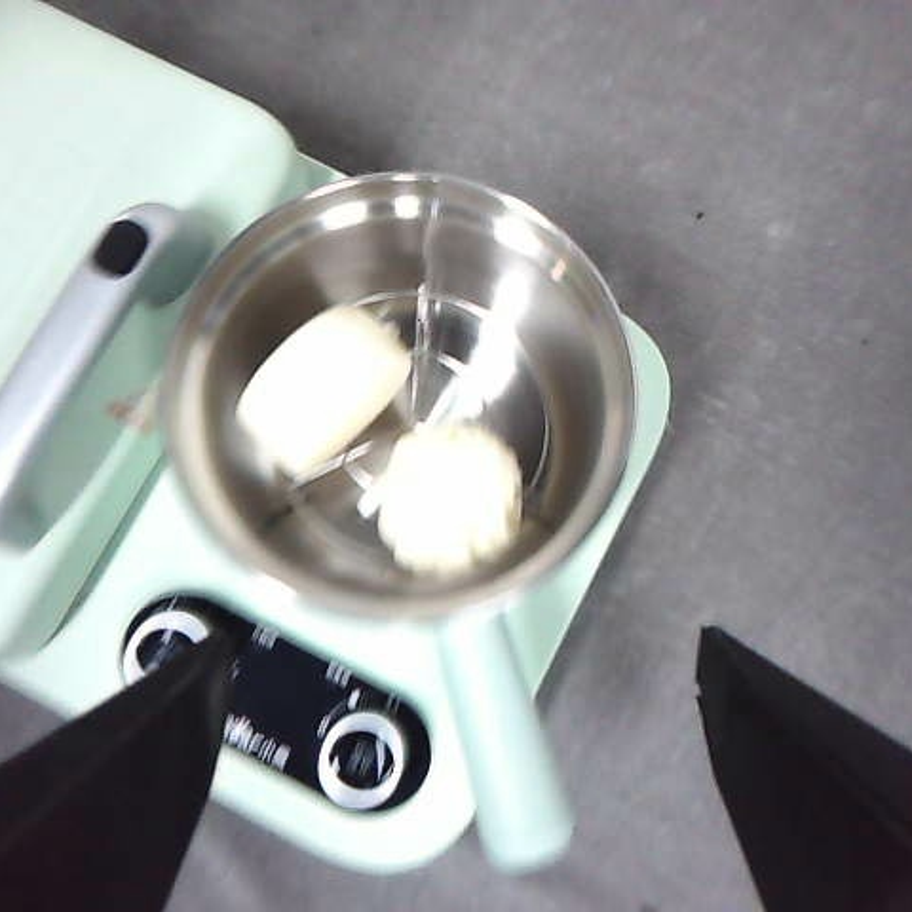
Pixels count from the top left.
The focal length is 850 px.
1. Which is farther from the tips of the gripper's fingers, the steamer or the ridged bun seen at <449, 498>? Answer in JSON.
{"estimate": "steamer"}
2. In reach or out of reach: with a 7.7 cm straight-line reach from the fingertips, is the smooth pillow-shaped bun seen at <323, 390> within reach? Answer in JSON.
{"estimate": false}
